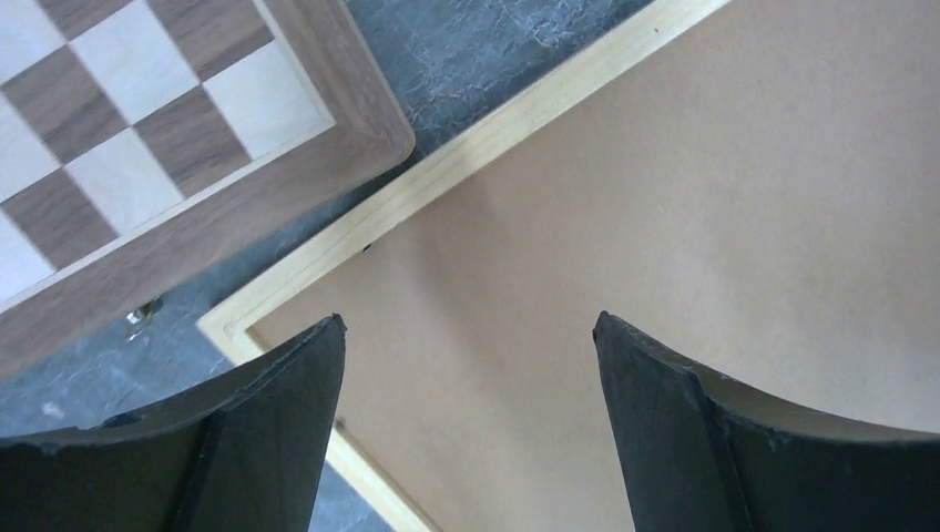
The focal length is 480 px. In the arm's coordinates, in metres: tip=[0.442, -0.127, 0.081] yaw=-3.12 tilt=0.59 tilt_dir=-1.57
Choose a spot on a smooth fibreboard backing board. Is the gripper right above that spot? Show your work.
Smooth fibreboard backing board: pixel (716, 207)
Spot straight below the gripper: (470, 267)
Error right in the image ≈ 0.107 m
Error up in the image ≈ 0.027 m
Image right, in the arm's axes = (cos(yaw), sin(yaw)) = (cos(-3.12), sin(-3.12)) = (-1.000, -0.022)
Image up, in the arm's axes = (-sin(yaw), cos(yaw)) = (0.022, -1.000)
Move = error right × image right + error up × image up = 0.107 × (-1.000, -0.022) + 0.027 × (0.022, -1.000) = (-0.106, -0.029) m
Goal = tip + move = (0.442, -0.127) + (-0.106, -0.029) = (0.336, -0.156) m
Distance to move = √((-0.106)² + (-0.029)²) = 0.110 m
Lined up (within 0.02 m)? 0.110 ≥ 0.02, so no
